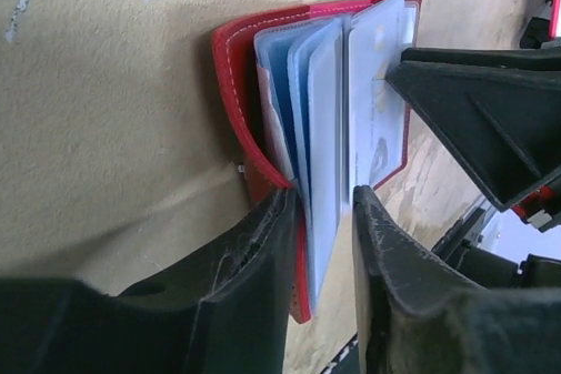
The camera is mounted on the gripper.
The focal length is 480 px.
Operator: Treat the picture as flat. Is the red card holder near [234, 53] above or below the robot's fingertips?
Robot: above
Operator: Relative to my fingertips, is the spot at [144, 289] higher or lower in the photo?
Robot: lower
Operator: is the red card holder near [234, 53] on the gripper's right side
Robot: nope
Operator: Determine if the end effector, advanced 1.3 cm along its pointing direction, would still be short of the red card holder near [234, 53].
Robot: yep
